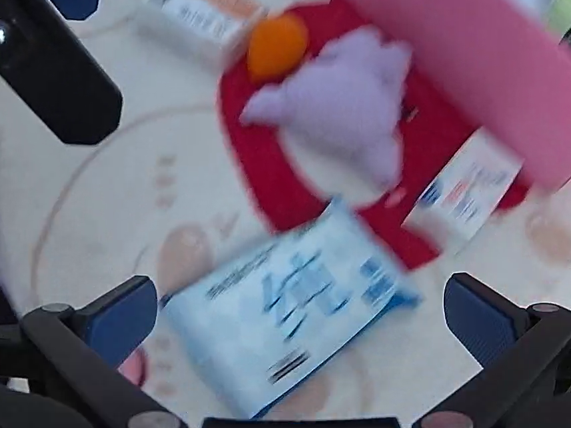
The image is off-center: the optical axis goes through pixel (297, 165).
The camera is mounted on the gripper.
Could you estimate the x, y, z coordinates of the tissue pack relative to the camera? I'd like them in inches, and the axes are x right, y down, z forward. (-0.3, 2.8, 9.9)
